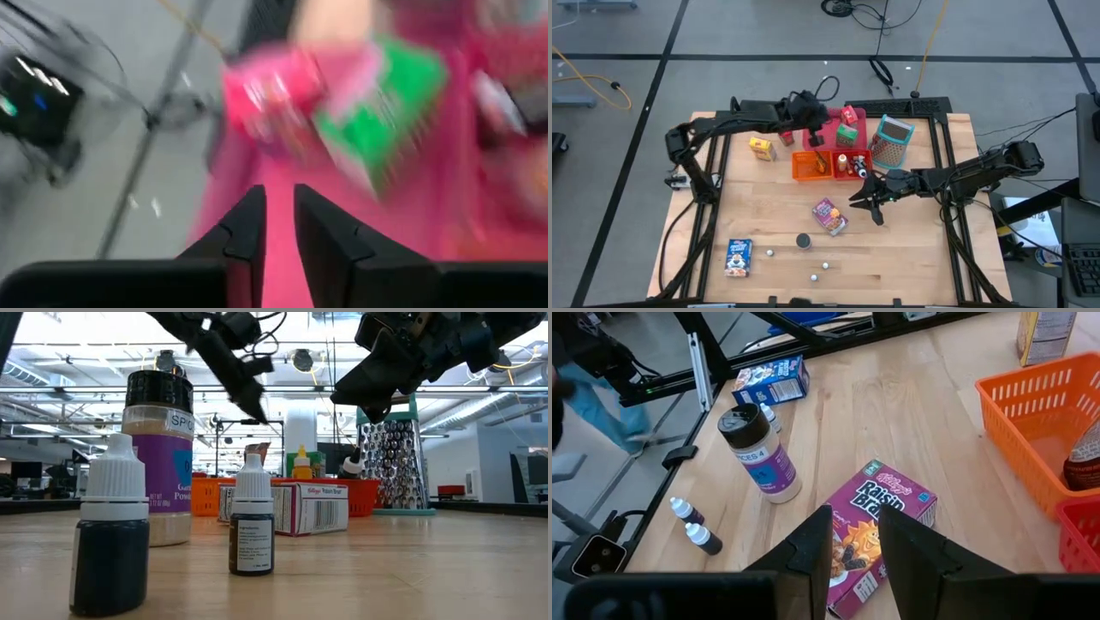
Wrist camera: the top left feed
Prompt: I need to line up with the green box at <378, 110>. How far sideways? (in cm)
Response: Maybe 7.0 cm to the right.

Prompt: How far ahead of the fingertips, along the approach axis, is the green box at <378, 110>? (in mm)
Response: Something like 88 mm.

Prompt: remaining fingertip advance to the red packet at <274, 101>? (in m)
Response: 0.105 m from the fingertips.

